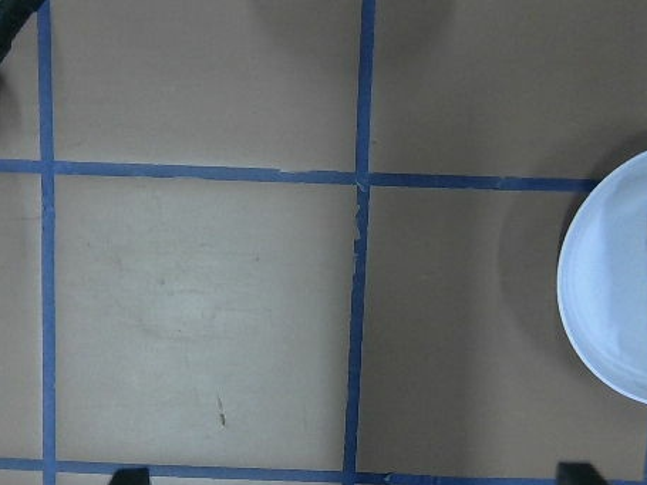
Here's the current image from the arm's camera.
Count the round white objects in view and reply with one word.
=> One
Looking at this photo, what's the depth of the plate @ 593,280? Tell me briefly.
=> Roughly 51.5 centimeters.
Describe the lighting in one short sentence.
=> The lighting is somewhat dim and uneven, with soft shadows on the surface.
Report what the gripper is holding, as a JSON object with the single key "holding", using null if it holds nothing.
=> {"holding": null}
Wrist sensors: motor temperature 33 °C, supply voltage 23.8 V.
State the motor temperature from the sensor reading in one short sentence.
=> The motor temperature is 33 °C.
